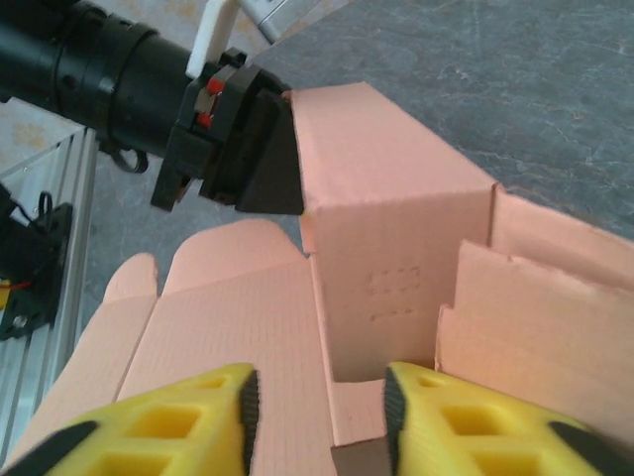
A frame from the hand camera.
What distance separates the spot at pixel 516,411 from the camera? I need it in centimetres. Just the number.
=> 6.7
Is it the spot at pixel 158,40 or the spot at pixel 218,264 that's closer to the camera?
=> spot at pixel 158,40
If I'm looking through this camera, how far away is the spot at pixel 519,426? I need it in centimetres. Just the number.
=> 6.3
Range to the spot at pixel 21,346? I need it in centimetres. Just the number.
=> 42.0
